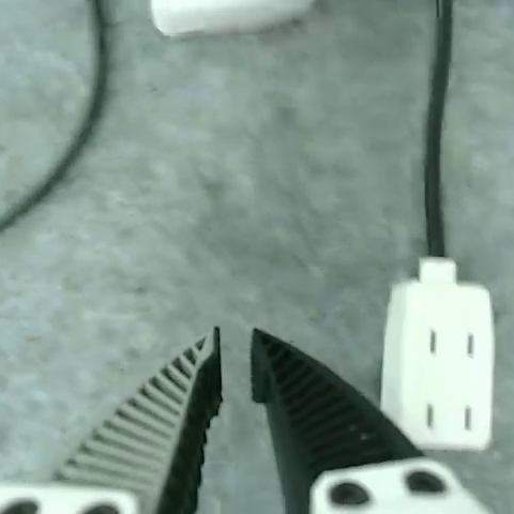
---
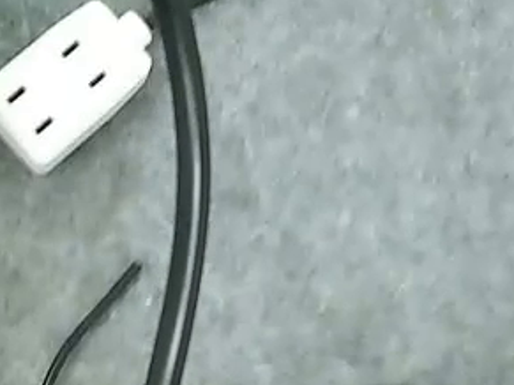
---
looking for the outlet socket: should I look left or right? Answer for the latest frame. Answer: left
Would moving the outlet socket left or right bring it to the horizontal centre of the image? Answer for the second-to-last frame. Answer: left
